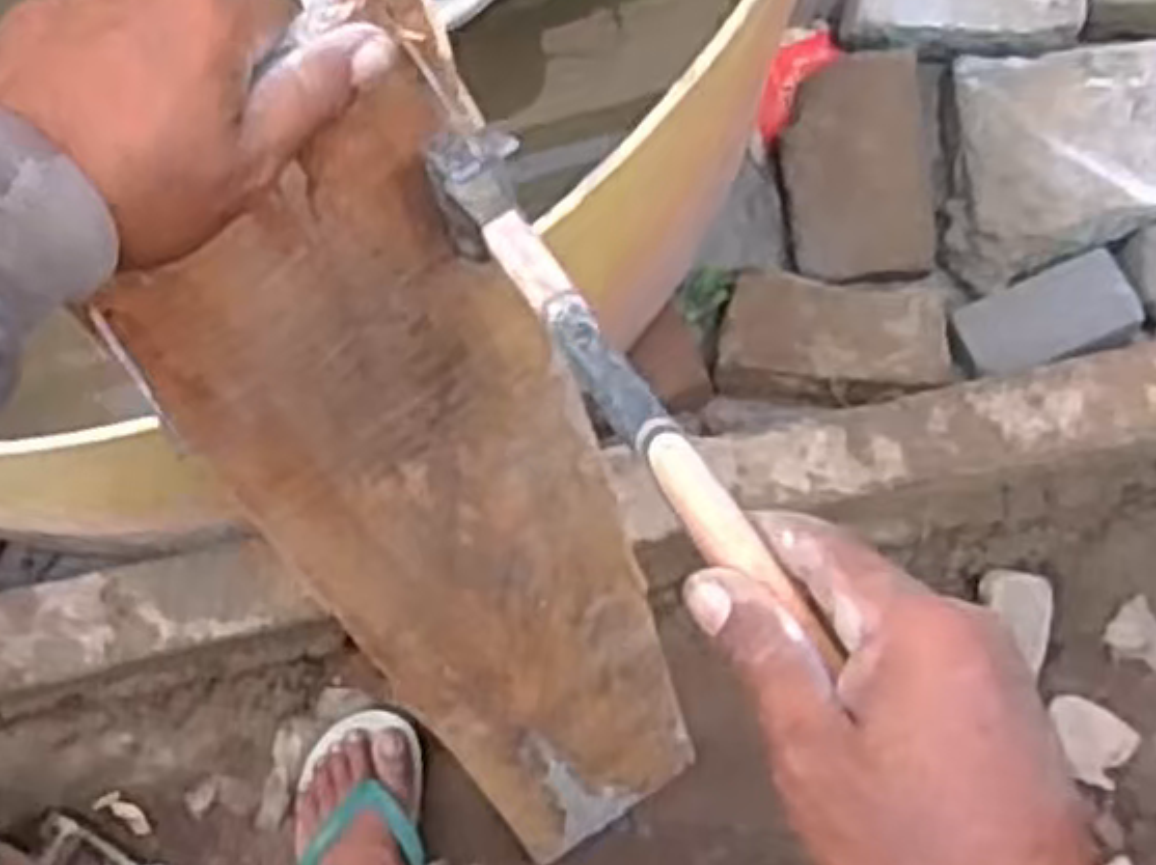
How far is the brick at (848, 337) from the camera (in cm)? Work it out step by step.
Opposite edges: (716, 333), (953, 349)
Actual span ≈ 20.1 cm
Span in the image = √((953 − 716)² + (349 − 333)²) = 238 px
Focal length ≈ 1490 px
Distance from the camera = focal length × actual span / span in the image = 1490 × 20.1 / 238 = 125.8 cm
